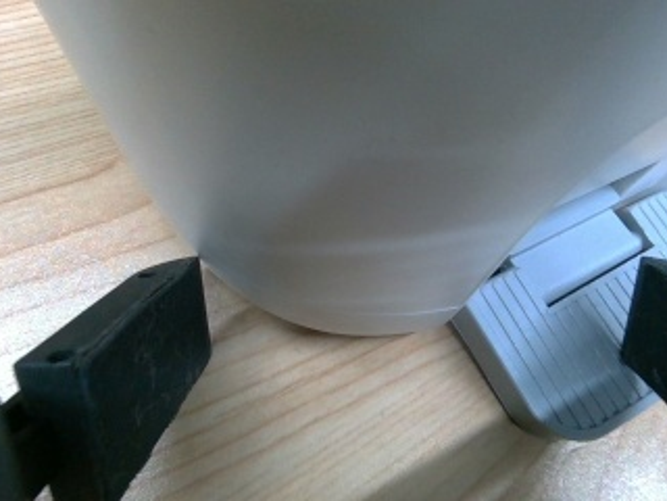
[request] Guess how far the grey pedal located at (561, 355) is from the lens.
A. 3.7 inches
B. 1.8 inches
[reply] A
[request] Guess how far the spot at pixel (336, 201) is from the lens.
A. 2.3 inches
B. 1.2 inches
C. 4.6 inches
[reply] A
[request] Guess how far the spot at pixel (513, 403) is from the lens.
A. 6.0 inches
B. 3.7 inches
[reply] B
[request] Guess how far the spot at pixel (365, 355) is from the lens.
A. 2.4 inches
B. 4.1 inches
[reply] B
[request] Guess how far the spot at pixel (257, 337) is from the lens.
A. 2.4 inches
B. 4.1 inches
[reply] B
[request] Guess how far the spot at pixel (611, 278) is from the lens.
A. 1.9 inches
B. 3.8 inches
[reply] B
